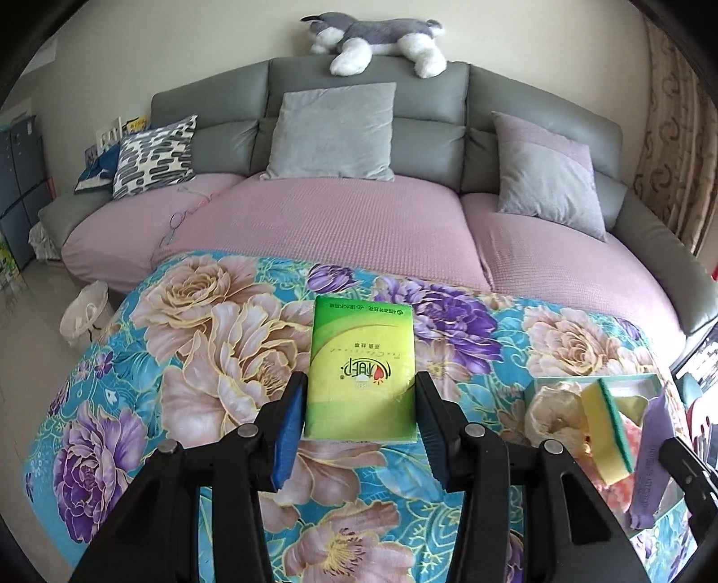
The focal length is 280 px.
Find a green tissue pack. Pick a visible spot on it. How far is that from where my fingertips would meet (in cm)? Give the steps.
Where the fingertips would meet: at (357, 380), depth ≈ 13.1 cm
Green tissue pack: at (360, 395), depth ≈ 10.6 cm
Forward = object depth - fingertip depth = 10.6 - 13.1 = -2.5 cm
Right of the fingertips ≈ 0.1 cm
Down from the fingertips ≈ 0.0 cm
Straight-line distance = sqrt(forward^2 + right^2 + down^2) = sqrt((-2.5)^2 + 0.1^2 + 0.0^2) = 2.5 cm
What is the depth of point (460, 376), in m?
0.299
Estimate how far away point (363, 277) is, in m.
0.422
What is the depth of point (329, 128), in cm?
70.3
